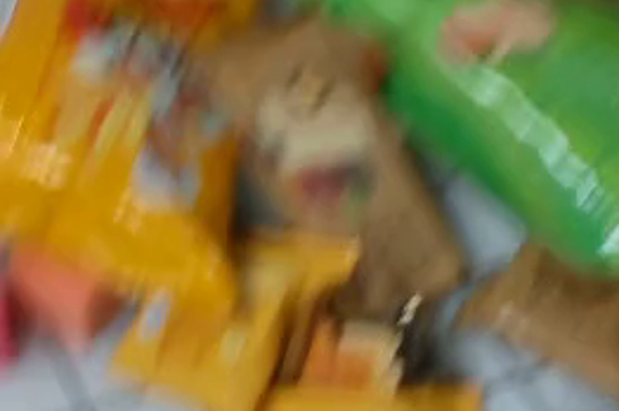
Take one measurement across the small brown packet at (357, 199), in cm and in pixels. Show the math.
True size ≈ 11.4 cm
Endpoints: (270, 28), (408, 297)
Apparent size = √((408 - 270)² + (297 - 28)²) = 302 px
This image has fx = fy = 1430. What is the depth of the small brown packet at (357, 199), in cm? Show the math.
Depth = focal length × true size / apparent size = 1430 × 11.4 / 302 = 54.0 cm
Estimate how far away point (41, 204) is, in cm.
52.5
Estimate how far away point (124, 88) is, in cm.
52.9
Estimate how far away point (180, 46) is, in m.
0.549
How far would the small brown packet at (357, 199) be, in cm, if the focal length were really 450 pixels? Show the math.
Depth = focal length × true size / apparent size = 450 × 11.4 / 302 = 17.0 cm
